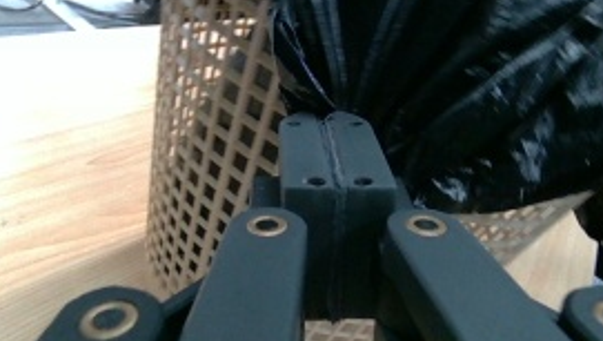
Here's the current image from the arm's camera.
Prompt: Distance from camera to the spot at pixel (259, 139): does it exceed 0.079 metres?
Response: Yep.

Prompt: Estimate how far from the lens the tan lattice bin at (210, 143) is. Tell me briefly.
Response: The tan lattice bin at (210, 143) sits about 0.199 metres away.

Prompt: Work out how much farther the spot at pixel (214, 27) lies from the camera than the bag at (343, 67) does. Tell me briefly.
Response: By about 0.039 metres.

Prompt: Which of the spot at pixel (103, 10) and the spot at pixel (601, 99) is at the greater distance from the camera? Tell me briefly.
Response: Looks like the spot at pixel (103, 10).

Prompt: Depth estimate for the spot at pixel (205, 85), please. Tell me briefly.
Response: It's about 0.188 metres away.

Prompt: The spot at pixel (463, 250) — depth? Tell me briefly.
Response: Somewhere near 0.073 metres.

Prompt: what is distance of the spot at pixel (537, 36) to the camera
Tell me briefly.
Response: I'd estimate 0.128 metres.

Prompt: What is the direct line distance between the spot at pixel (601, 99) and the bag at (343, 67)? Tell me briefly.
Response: Around 0.069 metres, point to point.

